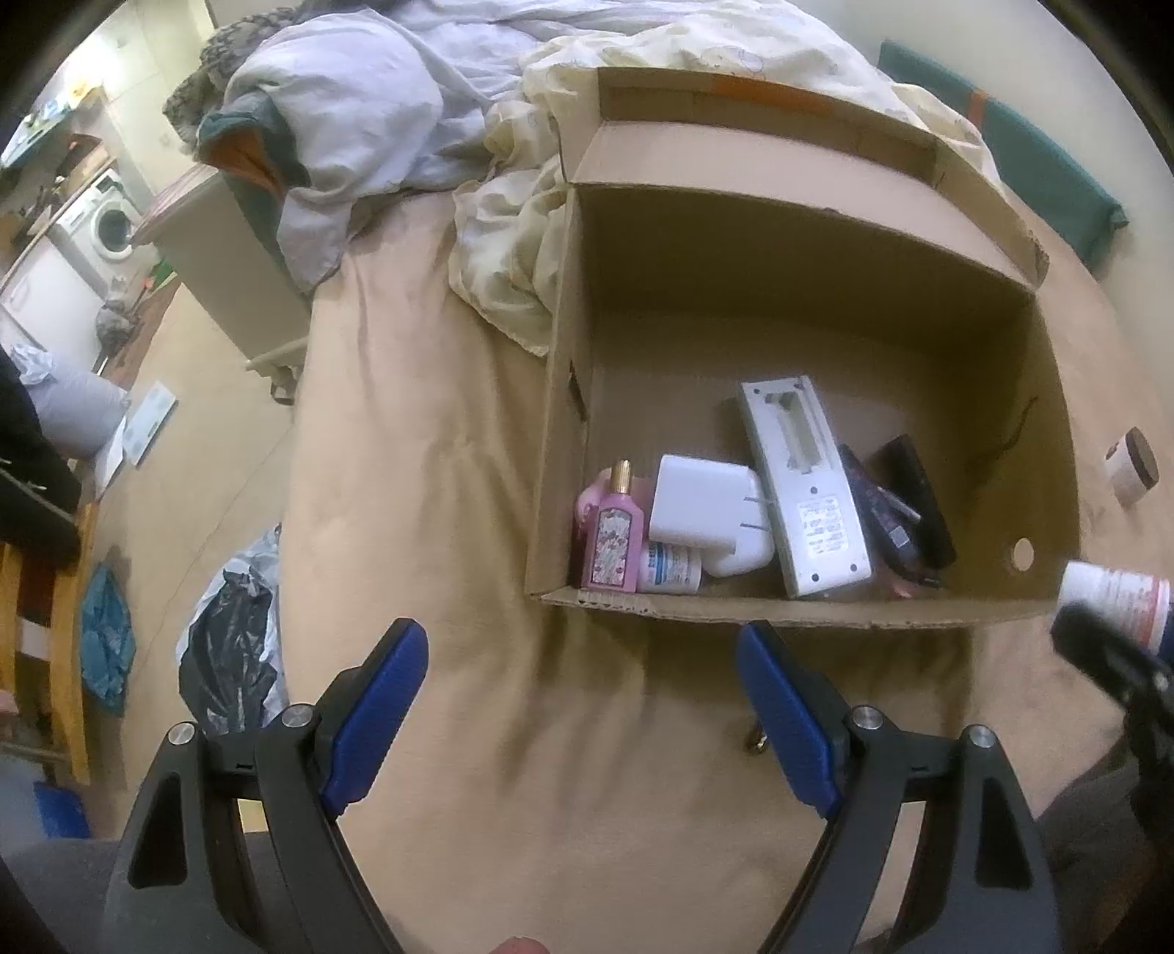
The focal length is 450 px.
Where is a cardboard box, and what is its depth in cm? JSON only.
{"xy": [752, 230], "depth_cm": 18.5}
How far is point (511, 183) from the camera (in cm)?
30.4
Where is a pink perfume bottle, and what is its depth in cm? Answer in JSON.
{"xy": [617, 521], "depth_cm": 20.7}
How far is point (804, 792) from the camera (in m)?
0.064
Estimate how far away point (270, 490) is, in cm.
81.7
